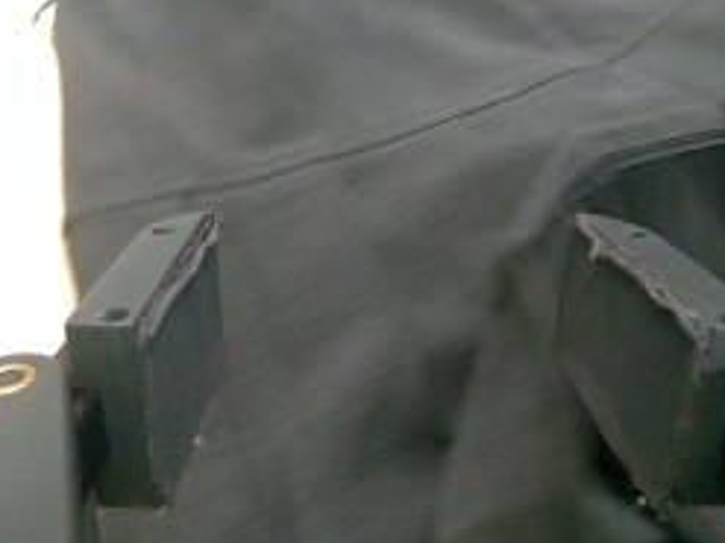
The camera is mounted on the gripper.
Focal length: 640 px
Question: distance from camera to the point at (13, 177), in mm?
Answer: 208 millimetres.

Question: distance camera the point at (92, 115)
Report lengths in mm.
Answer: 219 millimetres.

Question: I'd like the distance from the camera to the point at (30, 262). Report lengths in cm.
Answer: 19.3 centimetres.

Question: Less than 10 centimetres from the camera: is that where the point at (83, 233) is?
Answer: Nope.

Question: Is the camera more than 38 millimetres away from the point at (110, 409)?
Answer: Yep.

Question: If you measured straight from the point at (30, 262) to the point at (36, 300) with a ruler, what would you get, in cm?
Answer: 1.4 centimetres.

